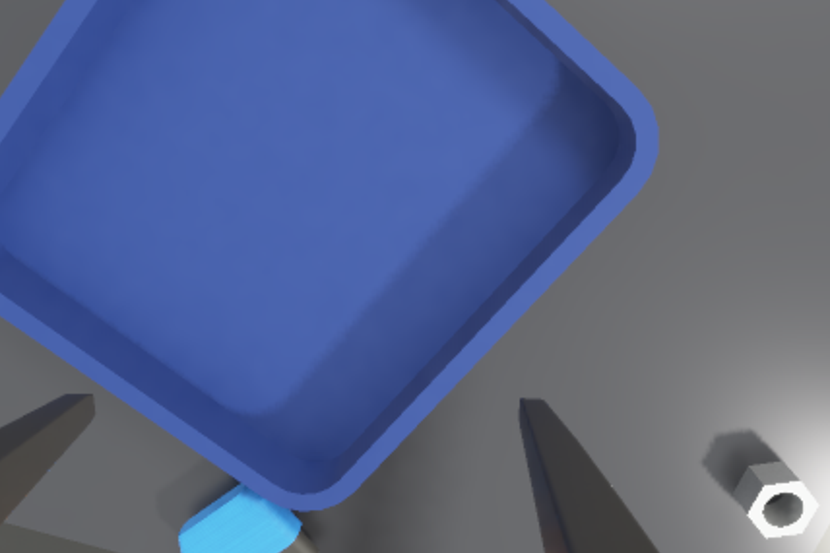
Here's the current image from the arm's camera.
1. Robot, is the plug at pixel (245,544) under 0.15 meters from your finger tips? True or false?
true
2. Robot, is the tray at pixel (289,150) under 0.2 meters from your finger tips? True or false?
true
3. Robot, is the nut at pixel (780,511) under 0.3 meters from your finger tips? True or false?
true
